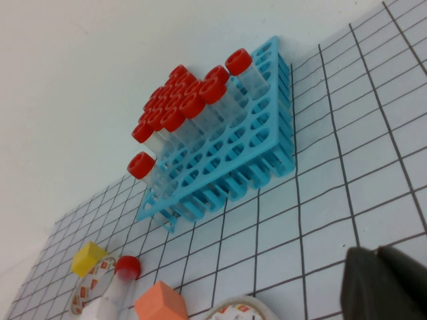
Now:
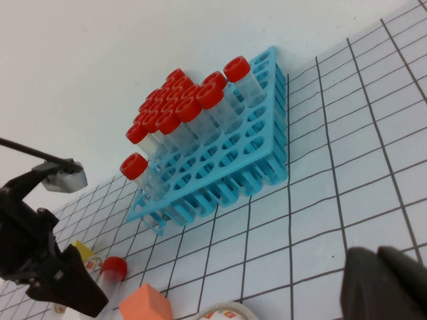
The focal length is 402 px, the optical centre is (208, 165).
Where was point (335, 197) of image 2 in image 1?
[343, 186]
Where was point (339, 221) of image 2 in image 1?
[349, 209]
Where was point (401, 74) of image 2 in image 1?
[406, 57]
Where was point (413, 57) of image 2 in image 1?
[417, 39]
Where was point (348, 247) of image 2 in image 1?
[359, 235]
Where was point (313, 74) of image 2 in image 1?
[316, 62]
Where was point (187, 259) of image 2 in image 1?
[199, 254]
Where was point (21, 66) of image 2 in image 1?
[25, 72]
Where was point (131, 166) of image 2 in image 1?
[137, 165]
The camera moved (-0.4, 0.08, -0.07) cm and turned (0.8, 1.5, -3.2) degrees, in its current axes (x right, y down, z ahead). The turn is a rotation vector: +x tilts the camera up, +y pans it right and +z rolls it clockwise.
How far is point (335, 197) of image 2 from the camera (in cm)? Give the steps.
Same point in image 1: (343, 186)
Lens distortion: small
Without the rotation = (343, 186) rotated by (-0.8, -1.5, 3.2) degrees = (330, 199)
Shift in x = 330 - 335 = -5 px, too small to triangulate
Estimated depth: about 34.4 cm
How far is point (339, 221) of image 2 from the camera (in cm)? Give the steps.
Same point in image 1: (349, 209)
Lens distortion: small
Without the rotation = (349, 209) rotated by (-0.8, -1.5, 3.2) degrees = (335, 222)
Shift in x = 335 - 339 = -4 px, too small to triangulate
Estimated depth: about 32.3 cm
